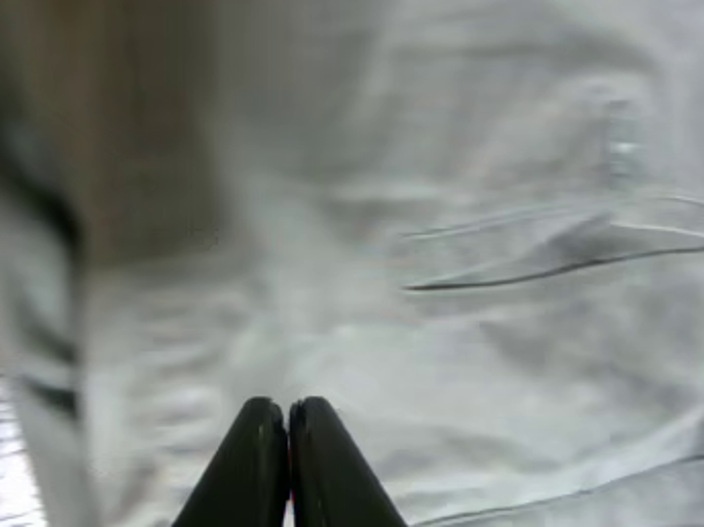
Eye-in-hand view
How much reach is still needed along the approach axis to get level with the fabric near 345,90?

Approx. 0.077m

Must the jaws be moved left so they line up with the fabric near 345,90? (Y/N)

N

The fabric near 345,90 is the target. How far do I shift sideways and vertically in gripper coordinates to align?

0.014m to the right, 0.027m up

